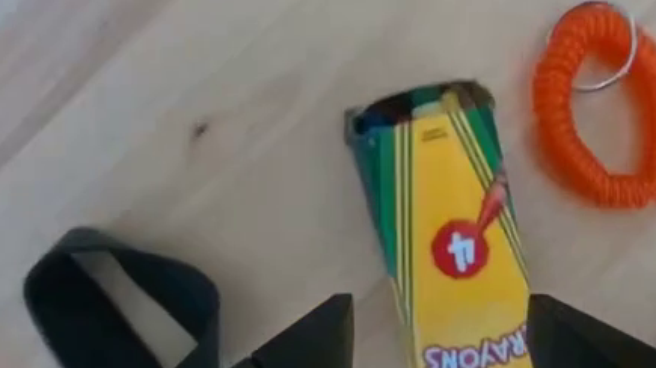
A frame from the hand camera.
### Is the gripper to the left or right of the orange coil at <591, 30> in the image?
Left

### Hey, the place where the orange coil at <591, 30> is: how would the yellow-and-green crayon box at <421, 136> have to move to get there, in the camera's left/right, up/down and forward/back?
Right 48 millimetres, then up 32 millimetres, then forward 13 millimetres

